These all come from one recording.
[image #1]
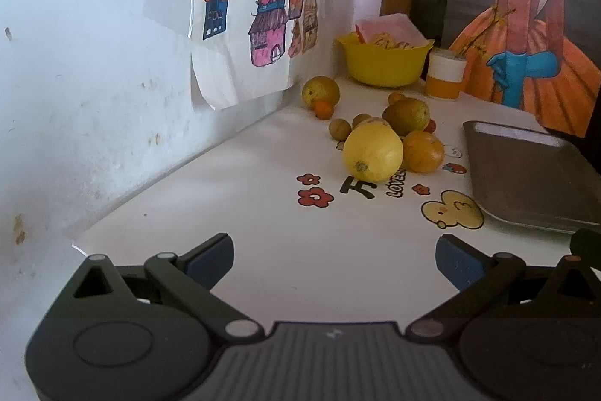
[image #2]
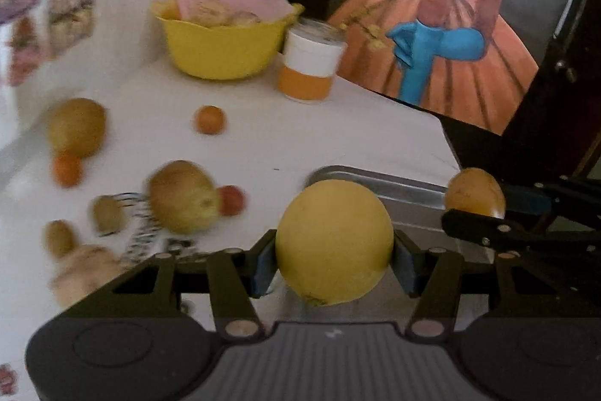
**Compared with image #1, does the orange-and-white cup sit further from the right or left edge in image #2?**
Right

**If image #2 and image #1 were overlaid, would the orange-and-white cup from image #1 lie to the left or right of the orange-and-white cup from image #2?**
Right

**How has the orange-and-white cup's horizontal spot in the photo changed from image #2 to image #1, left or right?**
Right

